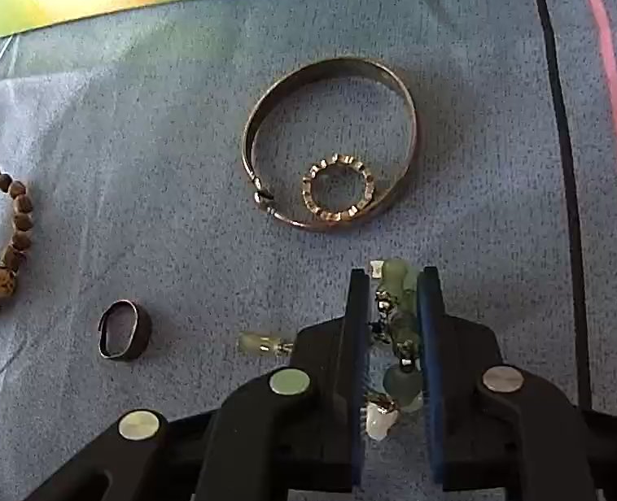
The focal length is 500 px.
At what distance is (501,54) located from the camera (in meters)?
0.153

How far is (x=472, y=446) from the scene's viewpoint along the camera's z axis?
0.069 meters

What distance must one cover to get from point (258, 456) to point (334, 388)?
0.071ft

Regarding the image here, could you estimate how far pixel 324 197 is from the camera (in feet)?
0.507

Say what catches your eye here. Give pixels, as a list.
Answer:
- dark ring (124,329)
- small beaded ring (337,189)
- silver bangle (330,136)
- pale green bead bracelet (399,327)

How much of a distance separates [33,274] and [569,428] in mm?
186

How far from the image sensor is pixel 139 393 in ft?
0.493

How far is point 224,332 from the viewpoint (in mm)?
149

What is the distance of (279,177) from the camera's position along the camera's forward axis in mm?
162

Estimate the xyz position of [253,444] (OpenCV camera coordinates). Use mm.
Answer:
(-9, 29, 70)

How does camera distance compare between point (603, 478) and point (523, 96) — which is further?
point (523, 96)

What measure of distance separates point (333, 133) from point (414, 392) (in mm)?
86

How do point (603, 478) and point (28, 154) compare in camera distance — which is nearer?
point (603, 478)

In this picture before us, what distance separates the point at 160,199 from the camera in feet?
0.565

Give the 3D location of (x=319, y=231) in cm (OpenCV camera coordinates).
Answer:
(0.3, -0.6, 15.1)

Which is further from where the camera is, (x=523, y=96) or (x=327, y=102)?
(x=327, y=102)

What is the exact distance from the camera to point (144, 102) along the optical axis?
191 mm

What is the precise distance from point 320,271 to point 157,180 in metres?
0.071
